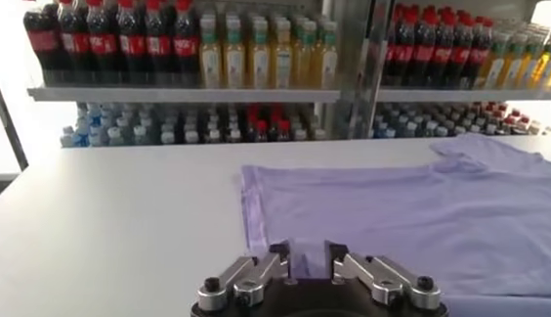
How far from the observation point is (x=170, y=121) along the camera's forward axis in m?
1.12

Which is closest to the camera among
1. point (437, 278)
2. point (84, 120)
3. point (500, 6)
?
point (437, 278)

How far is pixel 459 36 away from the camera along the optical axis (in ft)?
3.45

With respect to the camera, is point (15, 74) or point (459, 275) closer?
point (459, 275)

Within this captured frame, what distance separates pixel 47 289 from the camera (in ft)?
0.87

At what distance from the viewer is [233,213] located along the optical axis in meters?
0.36

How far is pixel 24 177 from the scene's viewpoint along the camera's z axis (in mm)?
403

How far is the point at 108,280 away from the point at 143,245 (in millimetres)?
45

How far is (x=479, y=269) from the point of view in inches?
11.85

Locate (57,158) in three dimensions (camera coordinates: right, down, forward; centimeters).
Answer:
(-29.5, 0.1, 44.5)

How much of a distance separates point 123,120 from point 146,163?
2.268 feet

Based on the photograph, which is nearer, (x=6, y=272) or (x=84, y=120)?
(x=6, y=272)

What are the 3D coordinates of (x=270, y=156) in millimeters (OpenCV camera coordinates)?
(-7, -3, 481)

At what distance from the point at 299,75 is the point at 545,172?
0.70 m

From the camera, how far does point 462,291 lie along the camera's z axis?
27.5 cm

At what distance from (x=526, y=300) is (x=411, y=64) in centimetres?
95.6

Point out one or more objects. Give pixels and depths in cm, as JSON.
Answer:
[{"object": "T-shirt", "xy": [415, 216], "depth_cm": 37.1}]

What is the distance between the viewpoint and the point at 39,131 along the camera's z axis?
5.009ft
